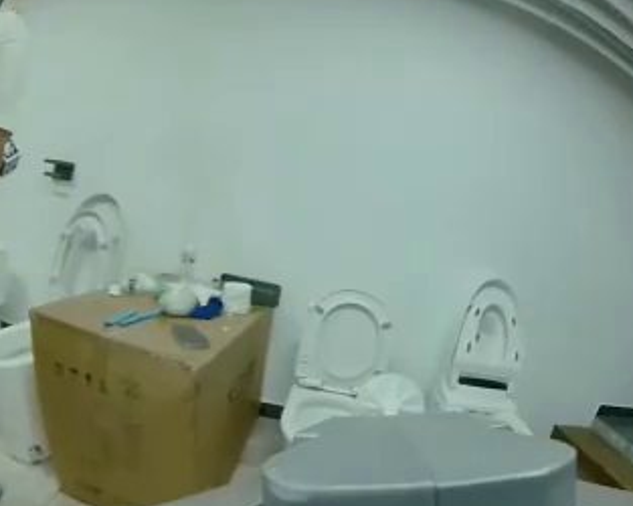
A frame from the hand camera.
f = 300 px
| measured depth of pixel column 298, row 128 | 146 cm |
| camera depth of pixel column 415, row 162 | 140 cm |
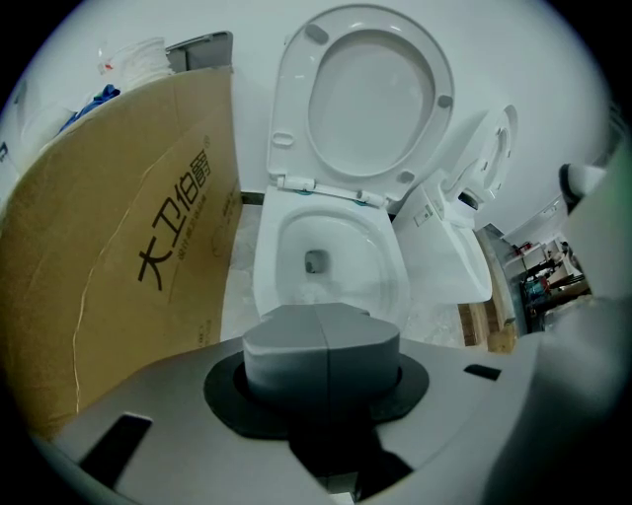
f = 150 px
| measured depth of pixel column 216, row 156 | 35 cm |
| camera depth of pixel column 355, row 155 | 29 cm |
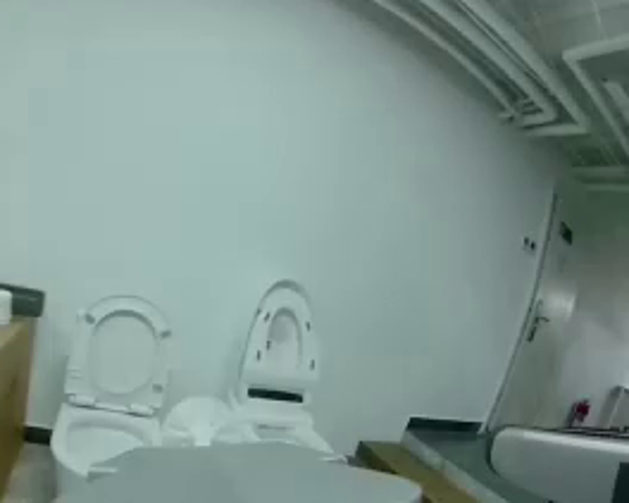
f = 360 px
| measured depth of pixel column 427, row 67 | 206 cm |
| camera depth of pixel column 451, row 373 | 228 cm |
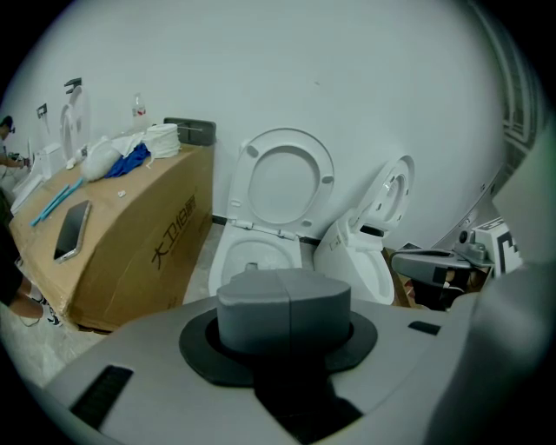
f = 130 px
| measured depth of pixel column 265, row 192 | 47 cm |
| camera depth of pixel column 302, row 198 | 49 cm |
